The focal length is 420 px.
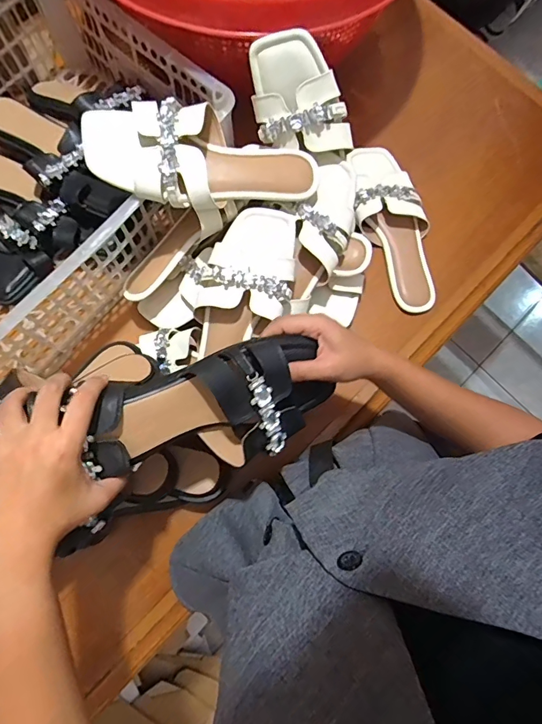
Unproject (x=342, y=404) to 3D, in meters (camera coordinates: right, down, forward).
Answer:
(0.093, 0.055, 0.552)

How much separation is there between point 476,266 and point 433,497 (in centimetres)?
44.5

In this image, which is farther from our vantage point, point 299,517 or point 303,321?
point 303,321

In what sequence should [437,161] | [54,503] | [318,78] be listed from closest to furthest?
[54,503] < [318,78] < [437,161]

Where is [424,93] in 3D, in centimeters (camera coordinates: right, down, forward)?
(23.6, -41.2, 65.1)

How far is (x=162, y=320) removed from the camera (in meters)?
0.533

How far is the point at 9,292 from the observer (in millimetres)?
535

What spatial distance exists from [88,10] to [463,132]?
53.5 cm

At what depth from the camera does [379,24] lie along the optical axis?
0.655 metres

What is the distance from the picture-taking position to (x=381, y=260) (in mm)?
583

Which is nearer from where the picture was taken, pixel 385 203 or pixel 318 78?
pixel 318 78

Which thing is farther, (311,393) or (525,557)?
(311,393)

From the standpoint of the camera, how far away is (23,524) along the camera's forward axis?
0.912 ft

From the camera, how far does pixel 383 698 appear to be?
187mm

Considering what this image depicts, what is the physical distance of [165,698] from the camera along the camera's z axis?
100.2 centimetres

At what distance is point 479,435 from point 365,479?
0.464 feet

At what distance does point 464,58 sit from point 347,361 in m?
0.588

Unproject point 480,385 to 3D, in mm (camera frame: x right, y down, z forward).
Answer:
(666, 76, 1349)

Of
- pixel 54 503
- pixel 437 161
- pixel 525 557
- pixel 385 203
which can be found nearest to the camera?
pixel 525 557

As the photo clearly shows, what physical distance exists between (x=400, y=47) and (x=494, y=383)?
102.3cm

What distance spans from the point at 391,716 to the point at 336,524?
11.4 cm

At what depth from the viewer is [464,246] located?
23.56 inches

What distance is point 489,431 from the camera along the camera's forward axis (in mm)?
393
